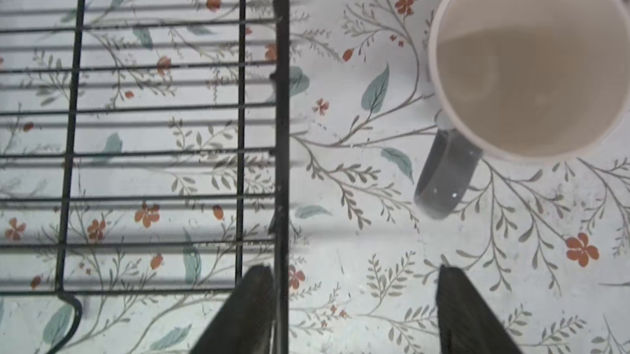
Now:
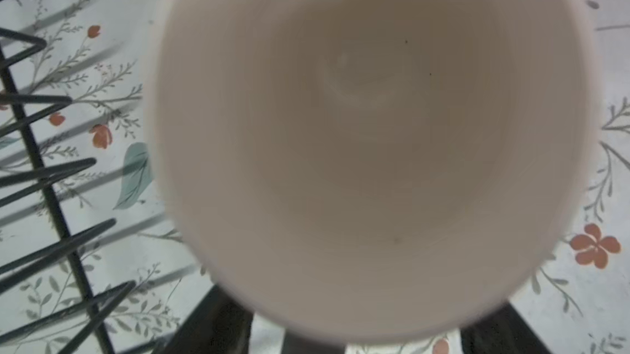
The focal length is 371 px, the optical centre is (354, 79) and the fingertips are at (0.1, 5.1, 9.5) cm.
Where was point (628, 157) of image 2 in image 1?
[618, 197]
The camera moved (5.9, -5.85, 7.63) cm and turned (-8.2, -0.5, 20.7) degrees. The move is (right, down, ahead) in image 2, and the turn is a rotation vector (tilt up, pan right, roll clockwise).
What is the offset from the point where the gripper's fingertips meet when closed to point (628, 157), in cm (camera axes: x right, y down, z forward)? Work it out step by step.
In image 1: (618, 197)
Lens distortion: small
Corrected for the turn = (618, 197) rotated by (8.2, 0.5, -20.7) degrees = (634, 43)
Parallax in y = 43 - 157 = -114 px
Pixels from centre = 43 - 79 = -36 px
Depth = (focal length * move down - pixels from centre * move ahead) / parallax = (371 * (-5.85) - (-36) * 7.63) / (-114) = (-2170.35 - (-274.68)) / (-114) = -1895.67 / (-114) = 16.6 cm
Right of the camera ~ 12.2 cm
Down from the camera ~ 3.3 cm
From the fingertips = (right, down, depth) - fingertips = (12.2, 3.3, 16.6) - (0.1, 5.1, 9.5) = (12.1, -1.8, 7.1) cm
Between the fingers? no
